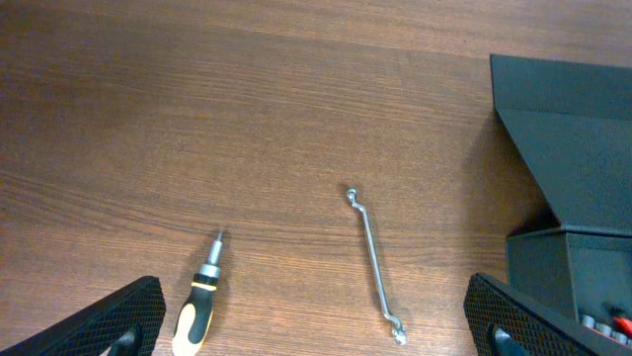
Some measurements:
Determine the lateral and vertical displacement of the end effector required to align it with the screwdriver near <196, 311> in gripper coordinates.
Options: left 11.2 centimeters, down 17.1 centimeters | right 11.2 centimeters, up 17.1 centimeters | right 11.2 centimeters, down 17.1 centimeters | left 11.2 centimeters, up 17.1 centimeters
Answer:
left 11.2 centimeters, down 17.1 centimeters
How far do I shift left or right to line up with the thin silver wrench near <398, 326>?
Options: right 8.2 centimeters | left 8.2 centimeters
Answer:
right 8.2 centimeters
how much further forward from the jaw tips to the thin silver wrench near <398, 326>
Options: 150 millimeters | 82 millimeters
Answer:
150 millimeters
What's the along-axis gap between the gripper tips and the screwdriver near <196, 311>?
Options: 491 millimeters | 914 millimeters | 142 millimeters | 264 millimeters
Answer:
142 millimeters
